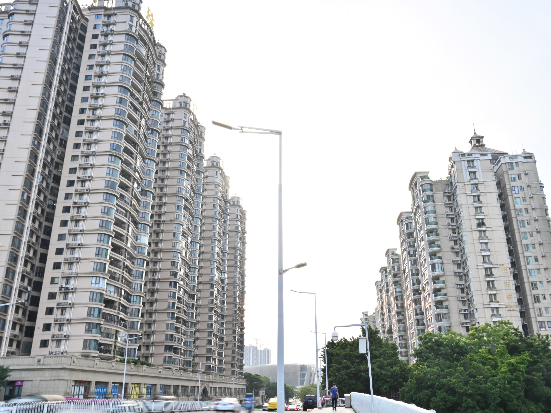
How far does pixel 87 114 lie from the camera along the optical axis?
73.4m

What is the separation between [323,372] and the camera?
7562cm

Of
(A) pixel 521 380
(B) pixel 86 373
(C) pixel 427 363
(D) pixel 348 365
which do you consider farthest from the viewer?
(D) pixel 348 365

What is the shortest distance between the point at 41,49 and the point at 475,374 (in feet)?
249

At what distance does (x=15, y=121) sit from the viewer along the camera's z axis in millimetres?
68278

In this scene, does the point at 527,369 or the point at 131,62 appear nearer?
the point at 527,369

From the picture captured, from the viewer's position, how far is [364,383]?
64.5 m

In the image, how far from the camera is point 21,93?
229 feet

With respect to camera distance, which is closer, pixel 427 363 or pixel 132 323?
pixel 427 363

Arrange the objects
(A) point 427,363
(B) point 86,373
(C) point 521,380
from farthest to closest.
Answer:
(B) point 86,373, (A) point 427,363, (C) point 521,380

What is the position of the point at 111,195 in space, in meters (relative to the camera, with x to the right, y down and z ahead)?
(-24.94, -1.64, 69.27)

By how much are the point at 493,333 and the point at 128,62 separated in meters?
68.5

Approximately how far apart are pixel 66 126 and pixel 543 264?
3327 inches

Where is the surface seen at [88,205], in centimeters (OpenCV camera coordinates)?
(-2795, -9, 6816)

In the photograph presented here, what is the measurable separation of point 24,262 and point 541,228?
274 ft

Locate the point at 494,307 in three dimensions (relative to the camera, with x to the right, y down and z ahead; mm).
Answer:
(36090, 16666, 70616)

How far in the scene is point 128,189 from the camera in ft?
244

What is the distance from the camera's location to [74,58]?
265ft

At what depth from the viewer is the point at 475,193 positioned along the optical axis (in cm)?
7766

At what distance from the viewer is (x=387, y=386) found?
60.9m

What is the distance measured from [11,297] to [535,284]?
80.4 meters

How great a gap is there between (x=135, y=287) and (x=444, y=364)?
2152 inches

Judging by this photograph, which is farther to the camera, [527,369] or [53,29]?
[53,29]
